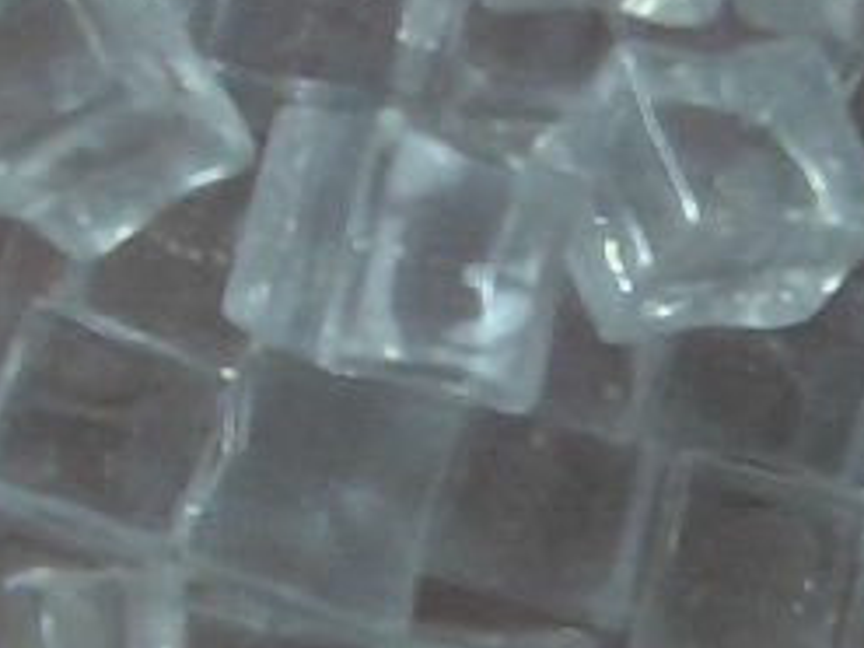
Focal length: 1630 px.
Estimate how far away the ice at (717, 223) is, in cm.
14.7
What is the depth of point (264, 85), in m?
0.145
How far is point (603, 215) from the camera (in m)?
0.145
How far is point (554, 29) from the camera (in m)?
0.145
